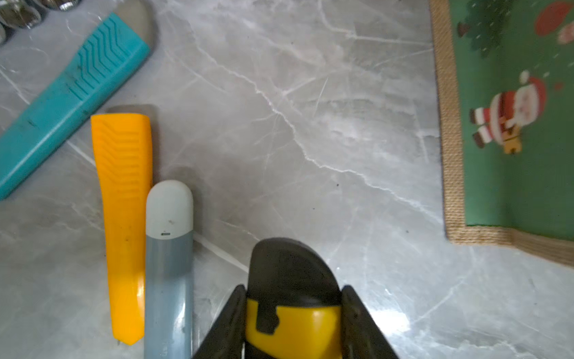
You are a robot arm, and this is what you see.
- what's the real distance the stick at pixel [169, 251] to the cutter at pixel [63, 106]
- 11.2 cm.
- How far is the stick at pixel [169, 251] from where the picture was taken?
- 14.6 cm.
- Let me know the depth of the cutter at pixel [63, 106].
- 14.9 cm.
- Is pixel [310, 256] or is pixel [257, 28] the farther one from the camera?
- Pixel [257, 28].
